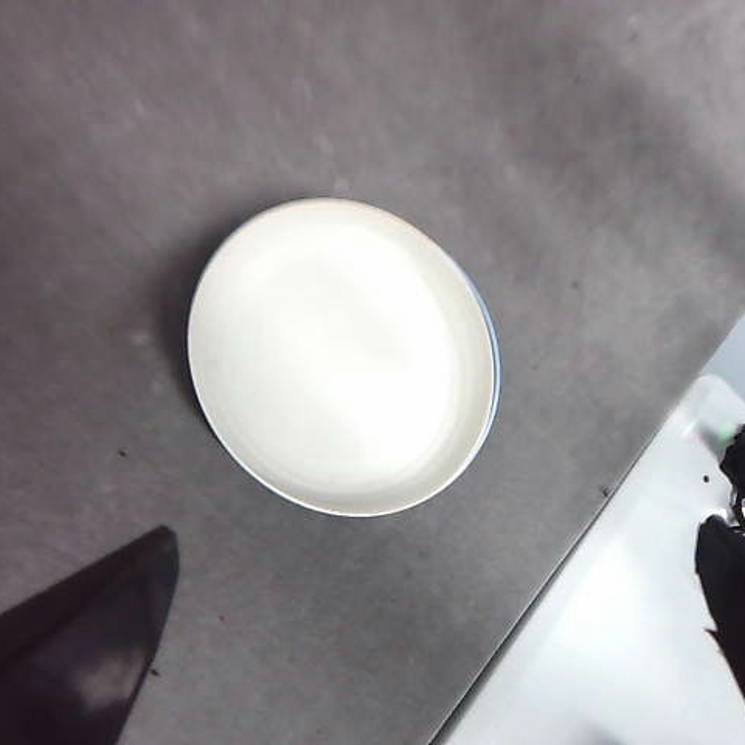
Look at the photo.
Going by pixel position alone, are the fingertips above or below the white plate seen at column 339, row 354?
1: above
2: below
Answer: 2
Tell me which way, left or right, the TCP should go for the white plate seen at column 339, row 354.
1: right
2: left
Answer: 2
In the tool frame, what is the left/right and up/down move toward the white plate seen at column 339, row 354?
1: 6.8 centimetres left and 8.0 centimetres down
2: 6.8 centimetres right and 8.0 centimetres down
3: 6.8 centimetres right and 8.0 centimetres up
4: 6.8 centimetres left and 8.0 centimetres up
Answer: 1
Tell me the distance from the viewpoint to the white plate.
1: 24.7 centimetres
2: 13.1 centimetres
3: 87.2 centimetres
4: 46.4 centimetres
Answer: 4
